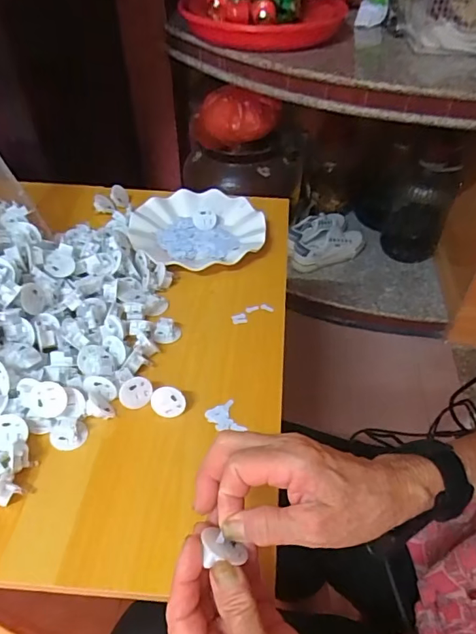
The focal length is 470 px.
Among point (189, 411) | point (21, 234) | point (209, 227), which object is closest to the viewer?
point (189, 411)

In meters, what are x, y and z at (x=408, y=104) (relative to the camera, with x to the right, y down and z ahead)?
(0.310, -0.378, 0.891)

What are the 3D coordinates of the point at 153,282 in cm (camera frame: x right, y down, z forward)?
(-10.1, -3.8, 58.2)

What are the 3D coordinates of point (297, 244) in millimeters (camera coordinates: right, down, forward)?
(166, -194, 1336)

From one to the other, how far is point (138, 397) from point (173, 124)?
1206 millimetres

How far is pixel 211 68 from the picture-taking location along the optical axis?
110.5 cm

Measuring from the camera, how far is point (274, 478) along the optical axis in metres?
0.278

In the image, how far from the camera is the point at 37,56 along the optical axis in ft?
3.834

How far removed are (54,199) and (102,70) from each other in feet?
1.967

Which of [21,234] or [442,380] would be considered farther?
[442,380]

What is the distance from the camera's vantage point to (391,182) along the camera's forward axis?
4.645 feet

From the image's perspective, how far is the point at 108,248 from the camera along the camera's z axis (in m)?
0.600

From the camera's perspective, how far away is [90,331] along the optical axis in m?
0.522

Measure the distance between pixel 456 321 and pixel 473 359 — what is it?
12.4 cm

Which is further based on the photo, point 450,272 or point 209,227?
point 450,272

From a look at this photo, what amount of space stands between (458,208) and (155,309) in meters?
0.914

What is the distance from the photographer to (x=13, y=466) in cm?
39.8

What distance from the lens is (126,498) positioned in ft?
1.317

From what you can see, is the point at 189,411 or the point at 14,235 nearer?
the point at 189,411

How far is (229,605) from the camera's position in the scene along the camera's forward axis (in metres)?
0.264

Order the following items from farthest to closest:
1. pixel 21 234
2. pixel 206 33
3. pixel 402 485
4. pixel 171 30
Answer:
pixel 171 30 → pixel 206 33 → pixel 21 234 → pixel 402 485

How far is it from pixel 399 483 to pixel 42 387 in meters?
0.321

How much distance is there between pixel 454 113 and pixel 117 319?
0.735m
